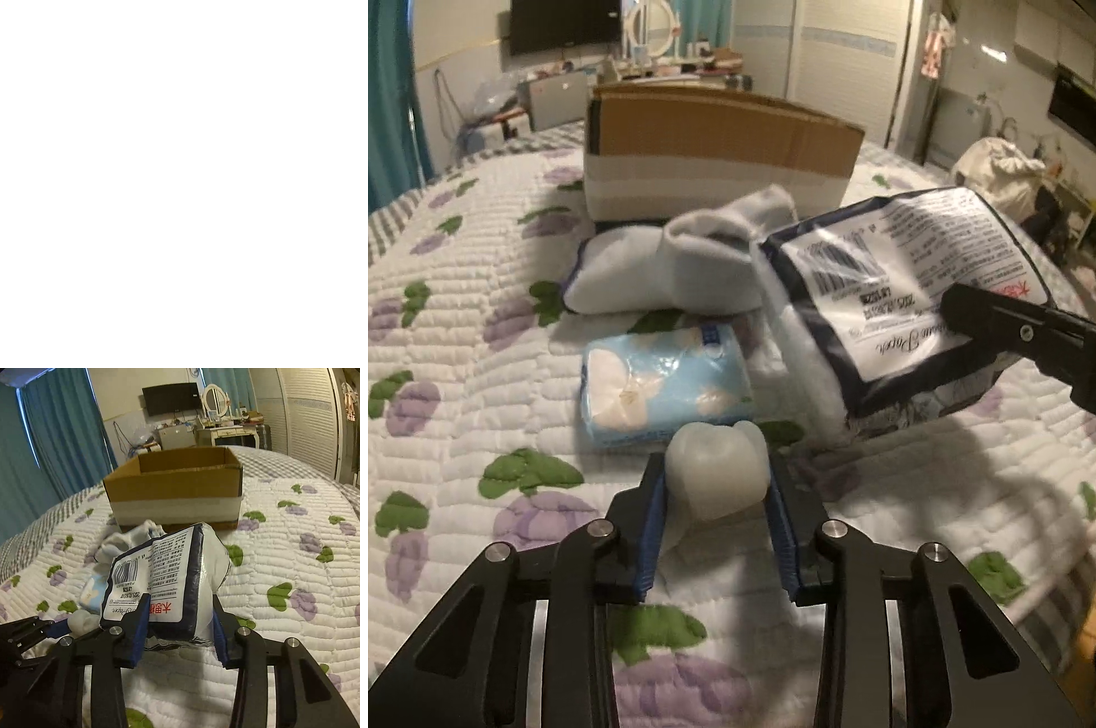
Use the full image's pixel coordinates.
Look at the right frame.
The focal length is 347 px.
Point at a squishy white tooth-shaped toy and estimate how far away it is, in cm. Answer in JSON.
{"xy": [718, 470], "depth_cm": 9.6}
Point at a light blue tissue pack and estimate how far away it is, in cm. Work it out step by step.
Pixel: (661, 387)
Opposite edges: (580, 397), (745, 371)
Size in pixels = √((745 - 580)² + (397 - 371)²) = 167 px
Physical size ≈ 7.5 cm
Distance = focal length × physical size / size in pixels = 347 × 7.5 / 167 = 15.6 cm
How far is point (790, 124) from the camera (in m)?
0.191
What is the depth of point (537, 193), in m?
0.290
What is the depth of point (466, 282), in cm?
21.0
